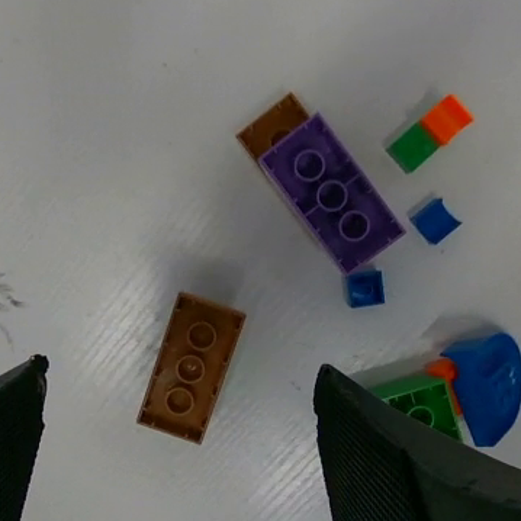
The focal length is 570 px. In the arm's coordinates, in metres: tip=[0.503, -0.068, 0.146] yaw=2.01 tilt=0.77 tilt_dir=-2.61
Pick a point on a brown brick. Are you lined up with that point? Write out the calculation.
Brown brick: pixel (193, 367)
Where the gripper would land if lowered straight down: (210, 318)
Offset right in the image ≈ -0.007 m
Offset up in the image ≈ -0.023 m
Image right, in the arm's axes = (cos(yaw), sin(yaw)) = (cos(2.01), sin(2.01)) = (-0.425, 0.905)
Image up, in the arm's axes = (-sin(yaw), cos(yaw)) = (-0.905, -0.425)
Move = offset right * image right + offset up * image up = -0.007 * (-0.425, 0.905) + (-0.023) * (-0.905, -0.425) = (0.024, 0.003) m
Target = tip + move = (0.503, -0.068) + (0.024, 0.003) = (0.527, -0.065) m
Distance to move = sqrt(0.024^2 + 0.003^2) = 0.024 m
Lined up (within 0.02 m)? 0.024 >= 0.02, so no
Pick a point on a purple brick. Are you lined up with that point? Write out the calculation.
Purple brick: pixel (331, 192)
Where the gripper would land if lowered straight down: (210, 318)
Offset right in the image ≈ 0.051 m
Offset up in the image ≈ 0.055 m
Image right, in the arm's axes = (cos(yaw), sin(yaw)) = (cos(2.01), sin(2.01)) = (-0.425, 0.905)
Image up, in the arm's axes = (-sin(yaw), cos(yaw)) = (-0.905, -0.425)
Move = offset right * image right + offset up * image up = 0.051 * (-0.425, 0.905) + 0.055 * (-0.905, -0.425) = (-0.071, 0.023) m
Target = tip + move = (0.503, -0.068) + (-0.071, 0.023) = (0.432, -0.045) m
Distance to move = sqrt((-0.071)^2 + 0.023^2) = 0.075 m
Lined up (within 0.02 m)? 0.075 >= 0.02, so no
